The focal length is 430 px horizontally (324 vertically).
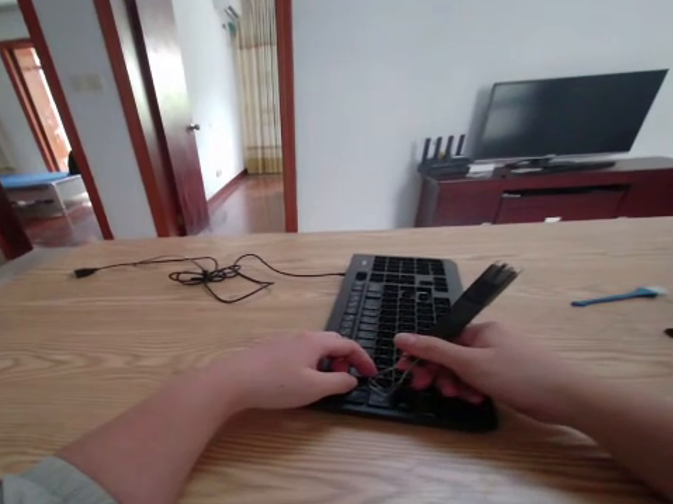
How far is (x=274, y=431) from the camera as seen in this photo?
295mm

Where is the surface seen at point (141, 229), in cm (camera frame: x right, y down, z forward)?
(-119.4, -19.9, 264.6)

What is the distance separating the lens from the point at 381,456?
0.279 metres

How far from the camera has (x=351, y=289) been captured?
547 mm

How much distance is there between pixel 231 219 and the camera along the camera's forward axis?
5.177 meters

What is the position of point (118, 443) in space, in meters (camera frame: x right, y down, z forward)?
(-0.122, 0.139, 0.203)

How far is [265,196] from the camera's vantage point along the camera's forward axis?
6259 millimetres

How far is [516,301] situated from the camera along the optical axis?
0.560 m

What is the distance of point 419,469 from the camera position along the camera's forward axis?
10.62 inches

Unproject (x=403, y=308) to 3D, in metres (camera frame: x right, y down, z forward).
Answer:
(0.073, 0.084, 0.505)

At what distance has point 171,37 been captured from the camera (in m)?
2.854

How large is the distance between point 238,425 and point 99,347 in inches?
8.70

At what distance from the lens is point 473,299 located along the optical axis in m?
0.342
